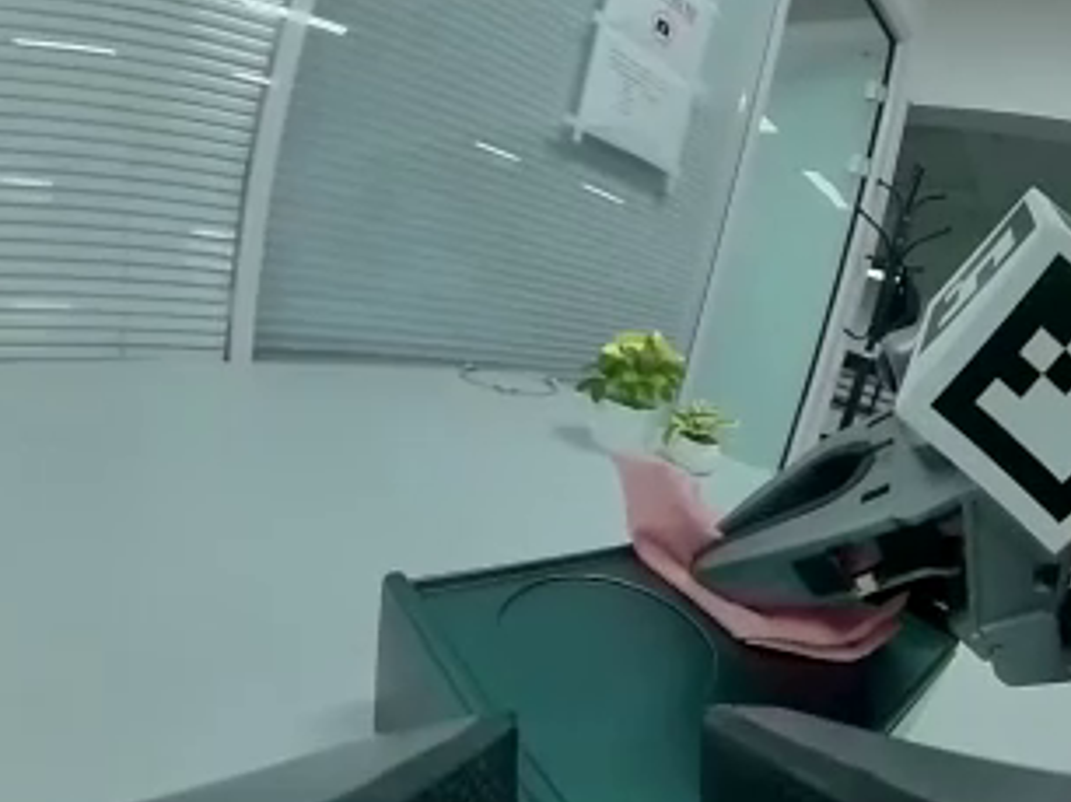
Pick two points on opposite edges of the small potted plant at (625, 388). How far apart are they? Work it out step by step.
Actual size ≈ 10.1 cm
Endpoints: (590, 374), (668, 405)
Size in the image = sqrt((668 - 590)^2 + (405 - 374)^2) = 84 px
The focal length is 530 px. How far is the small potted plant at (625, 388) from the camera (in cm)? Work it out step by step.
Depth = focal length * actual size / size in the image = 530 * 10.1 / 84 = 63.7 cm
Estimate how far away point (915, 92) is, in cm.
178.7
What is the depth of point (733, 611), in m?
0.21
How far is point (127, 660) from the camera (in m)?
0.18
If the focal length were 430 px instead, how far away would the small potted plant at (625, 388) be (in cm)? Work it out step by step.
Depth = focal length * actual size / size in the image = 430 * 10.1 / 84 = 51.7 cm
